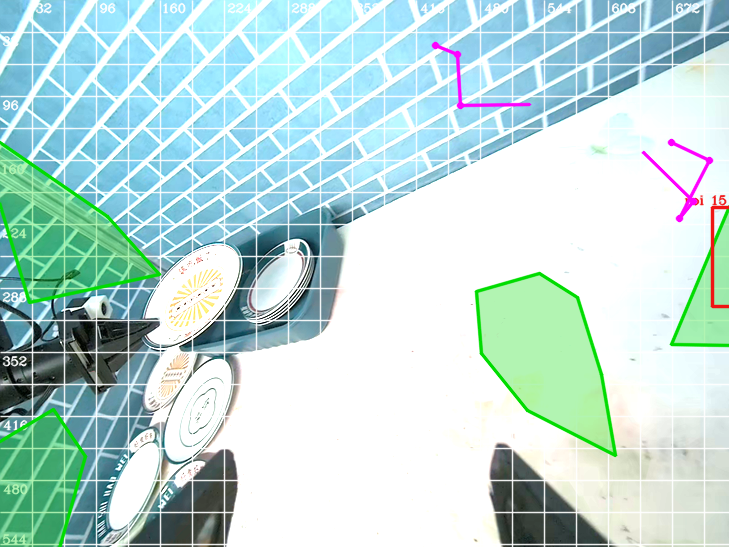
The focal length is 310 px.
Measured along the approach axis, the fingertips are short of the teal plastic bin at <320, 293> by 38.1 centimeters.
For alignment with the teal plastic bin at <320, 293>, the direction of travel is left.
